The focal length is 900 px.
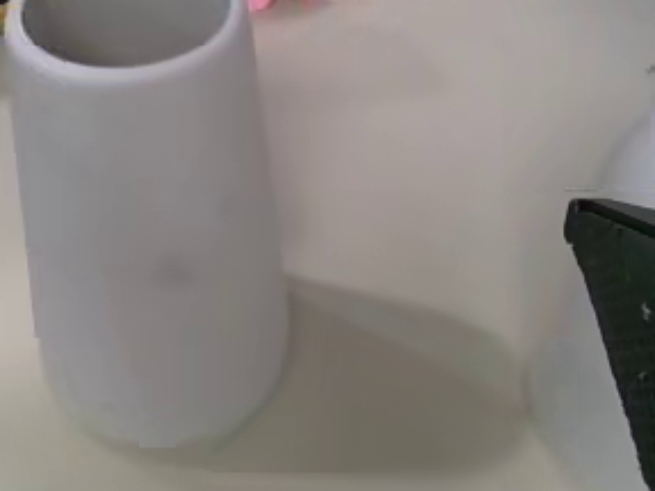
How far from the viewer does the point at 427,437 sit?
29.1 centimetres

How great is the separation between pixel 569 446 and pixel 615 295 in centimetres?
19.9

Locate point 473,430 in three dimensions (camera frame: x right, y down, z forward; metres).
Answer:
(0.044, 0.057, 0.294)

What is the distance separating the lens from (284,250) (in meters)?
0.331

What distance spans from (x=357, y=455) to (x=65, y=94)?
15.0cm

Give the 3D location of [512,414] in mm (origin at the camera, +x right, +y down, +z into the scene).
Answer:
(57, 52, 298)

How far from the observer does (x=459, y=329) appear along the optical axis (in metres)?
0.316

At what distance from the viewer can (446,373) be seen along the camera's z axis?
30.5 centimetres

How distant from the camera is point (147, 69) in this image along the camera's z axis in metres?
0.191

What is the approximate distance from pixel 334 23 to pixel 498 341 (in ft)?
0.581

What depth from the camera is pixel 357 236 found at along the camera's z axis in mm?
338

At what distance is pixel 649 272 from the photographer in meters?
0.092

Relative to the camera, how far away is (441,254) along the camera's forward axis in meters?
0.335

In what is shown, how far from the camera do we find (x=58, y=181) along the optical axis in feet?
0.694

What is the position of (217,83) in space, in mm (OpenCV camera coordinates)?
(-25, -37, 199)

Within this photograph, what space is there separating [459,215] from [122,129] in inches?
6.97

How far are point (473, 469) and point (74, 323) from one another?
0.421 ft
